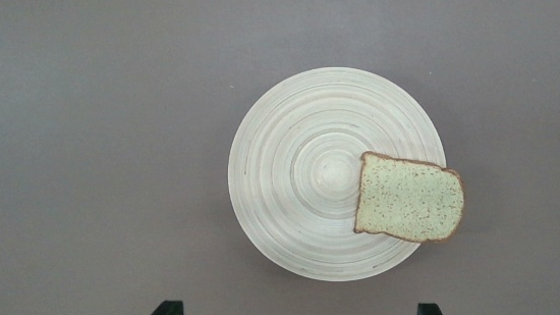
The bread at column 410, row 200 would linger in the frame longest under a pan in which direction, right or left? Return JSON.
=> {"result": "right"}
If the image were mistakenly rotated a full 360 degrees, which side of centre would the bread at column 410, row 200 land on, right or left? Return JSON.
=> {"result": "right"}
